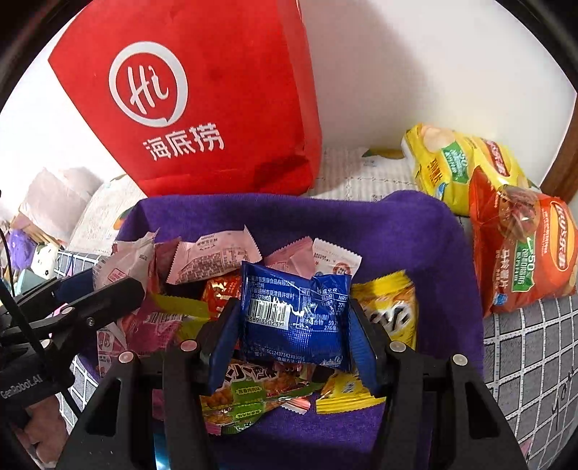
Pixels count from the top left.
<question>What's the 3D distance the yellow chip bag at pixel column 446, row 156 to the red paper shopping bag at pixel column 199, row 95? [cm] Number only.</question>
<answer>20.9</answer>
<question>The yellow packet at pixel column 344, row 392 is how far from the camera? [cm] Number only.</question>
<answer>10.9</answer>
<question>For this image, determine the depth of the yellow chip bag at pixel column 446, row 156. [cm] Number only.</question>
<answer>15.5</answer>
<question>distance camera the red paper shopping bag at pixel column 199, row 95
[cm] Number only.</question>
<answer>11.9</answer>
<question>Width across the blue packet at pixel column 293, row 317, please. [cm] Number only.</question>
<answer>5.2</answer>
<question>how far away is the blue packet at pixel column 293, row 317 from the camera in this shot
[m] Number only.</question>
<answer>0.100</answer>
